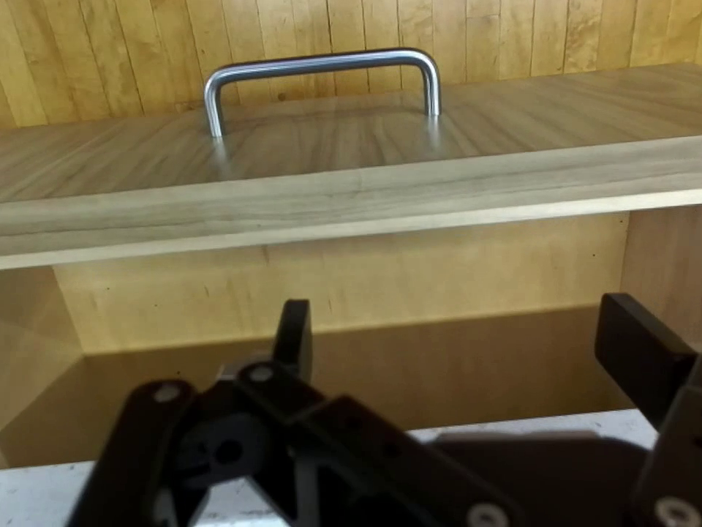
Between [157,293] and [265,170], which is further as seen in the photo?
[157,293]

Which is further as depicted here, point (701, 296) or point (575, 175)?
point (701, 296)

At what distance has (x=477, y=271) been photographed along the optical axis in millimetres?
327

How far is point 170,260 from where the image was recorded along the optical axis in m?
0.317

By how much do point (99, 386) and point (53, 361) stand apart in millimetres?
45

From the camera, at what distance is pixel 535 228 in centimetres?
31.5

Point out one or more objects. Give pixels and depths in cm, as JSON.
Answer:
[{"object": "pulled-out wooden drawer", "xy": [335, 201], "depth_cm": 18.8}]

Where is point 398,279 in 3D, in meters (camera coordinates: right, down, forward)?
(0.029, 0.010, 0.328)

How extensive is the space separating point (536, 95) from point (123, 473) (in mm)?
249

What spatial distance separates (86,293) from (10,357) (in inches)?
2.42

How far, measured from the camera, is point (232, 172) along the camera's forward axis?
195mm

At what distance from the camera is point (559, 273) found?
32.9 centimetres

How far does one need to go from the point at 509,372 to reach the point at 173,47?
2.669ft

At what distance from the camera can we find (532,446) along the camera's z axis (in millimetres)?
92

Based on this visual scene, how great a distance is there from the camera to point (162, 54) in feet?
2.988

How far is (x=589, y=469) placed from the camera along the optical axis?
0.282 feet

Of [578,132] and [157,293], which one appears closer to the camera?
[578,132]

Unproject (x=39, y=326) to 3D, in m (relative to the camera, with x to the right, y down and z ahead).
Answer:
(-0.174, 0.035, 0.300)
